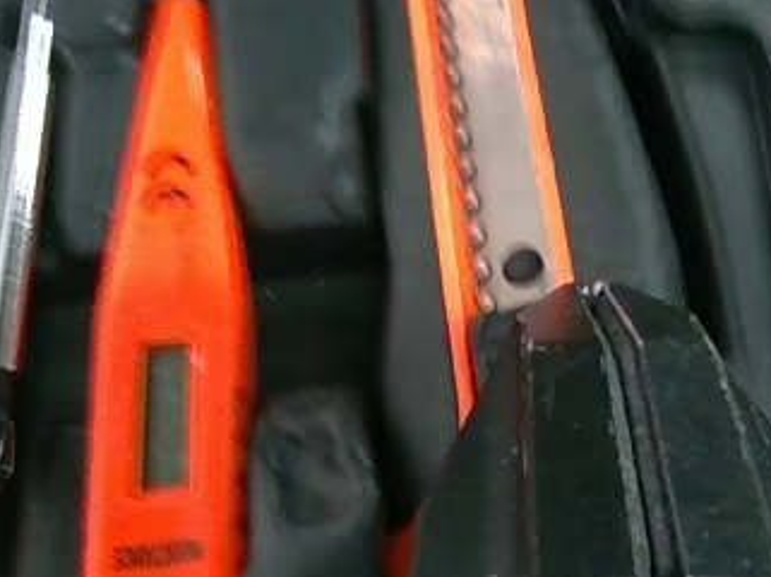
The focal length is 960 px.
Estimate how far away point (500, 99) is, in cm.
12.2
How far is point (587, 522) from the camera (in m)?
0.06
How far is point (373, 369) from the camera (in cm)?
11.6
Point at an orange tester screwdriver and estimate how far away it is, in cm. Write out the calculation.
Pixel: (171, 381)
Endpoints: (91, 365), (252, 372)
Size in pixels = √((252 - 91)² + (372 - 365)²) = 161 px
Physical size ≈ 1.8 cm
Depth = focal length · physical size / size in pixels = 960 · 1.8 / 161 = 10.7 cm
